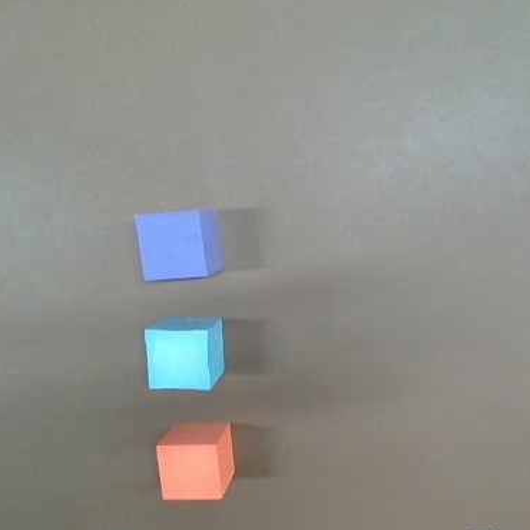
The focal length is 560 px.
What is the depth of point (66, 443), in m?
0.628
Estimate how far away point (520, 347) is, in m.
0.579
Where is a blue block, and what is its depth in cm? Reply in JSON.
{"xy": [185, 347], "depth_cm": 52.3}
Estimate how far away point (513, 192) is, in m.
0.539
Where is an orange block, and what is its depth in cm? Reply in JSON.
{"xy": [194, 450], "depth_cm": 55.5}
